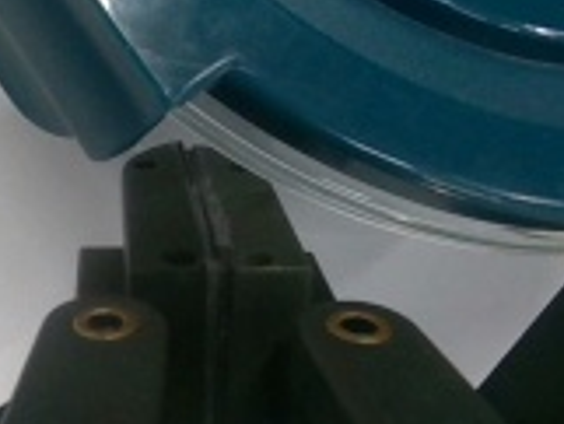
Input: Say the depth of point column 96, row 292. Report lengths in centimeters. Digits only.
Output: 8.7
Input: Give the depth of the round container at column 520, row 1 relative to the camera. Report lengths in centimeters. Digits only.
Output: 8.5
